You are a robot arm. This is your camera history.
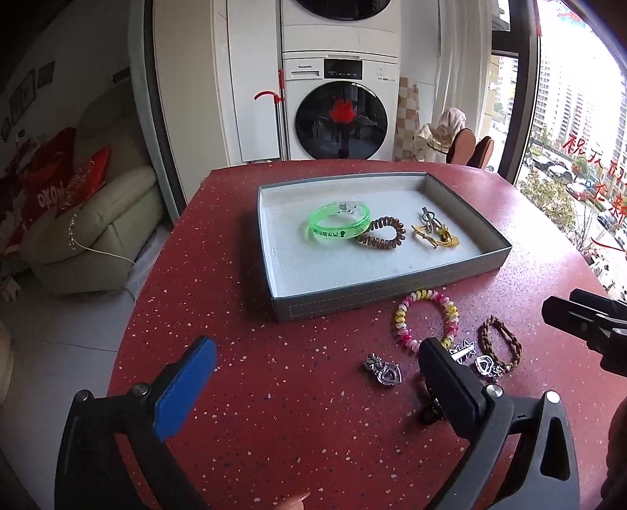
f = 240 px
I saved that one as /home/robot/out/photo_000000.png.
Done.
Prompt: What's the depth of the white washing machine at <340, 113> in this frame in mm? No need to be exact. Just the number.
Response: 1062

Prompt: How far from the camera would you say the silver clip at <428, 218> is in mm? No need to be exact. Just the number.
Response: 309

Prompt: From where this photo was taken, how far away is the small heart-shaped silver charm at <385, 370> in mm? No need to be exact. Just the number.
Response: 172

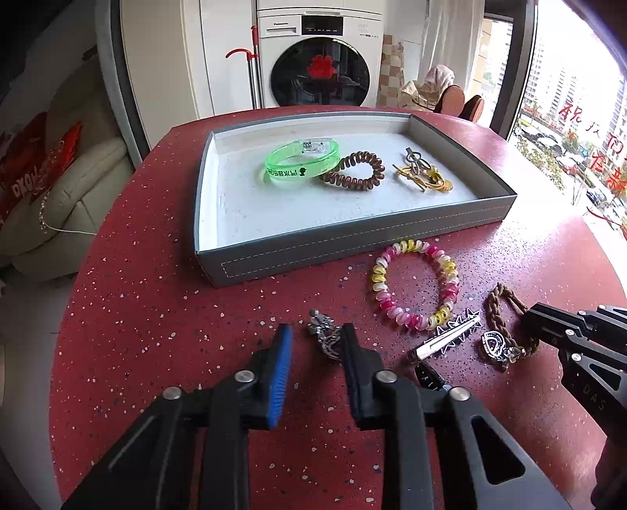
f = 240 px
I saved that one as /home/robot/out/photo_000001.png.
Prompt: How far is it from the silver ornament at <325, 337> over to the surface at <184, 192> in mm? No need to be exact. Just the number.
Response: 218

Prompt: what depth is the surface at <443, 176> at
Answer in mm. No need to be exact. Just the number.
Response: 240

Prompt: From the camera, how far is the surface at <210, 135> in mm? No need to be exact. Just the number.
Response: 237

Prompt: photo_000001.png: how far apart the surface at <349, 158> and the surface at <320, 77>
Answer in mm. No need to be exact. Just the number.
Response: 1080

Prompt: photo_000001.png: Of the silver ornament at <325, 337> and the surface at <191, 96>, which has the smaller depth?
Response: silver ornament at <325, 337>

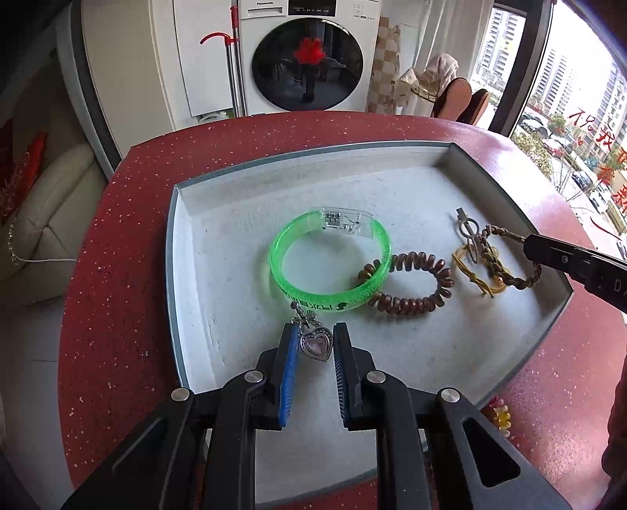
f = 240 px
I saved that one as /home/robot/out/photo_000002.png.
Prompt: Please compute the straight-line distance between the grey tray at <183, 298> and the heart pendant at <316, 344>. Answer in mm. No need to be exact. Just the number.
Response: 82

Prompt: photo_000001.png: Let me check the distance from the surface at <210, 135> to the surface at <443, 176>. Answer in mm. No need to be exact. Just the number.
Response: 278

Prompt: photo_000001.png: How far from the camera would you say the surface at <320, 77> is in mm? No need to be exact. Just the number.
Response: 910

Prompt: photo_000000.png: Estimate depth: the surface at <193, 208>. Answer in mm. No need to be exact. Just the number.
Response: 373

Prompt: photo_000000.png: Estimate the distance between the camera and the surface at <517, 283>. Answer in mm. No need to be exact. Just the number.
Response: 234

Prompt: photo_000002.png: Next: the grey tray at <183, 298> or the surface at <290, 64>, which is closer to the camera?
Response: grey tray at <183, 298>

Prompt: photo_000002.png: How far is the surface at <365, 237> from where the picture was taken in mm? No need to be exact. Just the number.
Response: 177

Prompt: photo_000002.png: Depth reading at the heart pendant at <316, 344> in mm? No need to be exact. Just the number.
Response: 128

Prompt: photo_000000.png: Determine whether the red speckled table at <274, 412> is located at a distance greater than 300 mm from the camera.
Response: no

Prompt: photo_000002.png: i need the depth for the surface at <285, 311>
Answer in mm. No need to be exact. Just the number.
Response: 145

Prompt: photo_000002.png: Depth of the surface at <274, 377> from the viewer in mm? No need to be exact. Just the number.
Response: 78

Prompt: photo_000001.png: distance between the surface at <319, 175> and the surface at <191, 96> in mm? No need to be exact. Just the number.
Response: 883

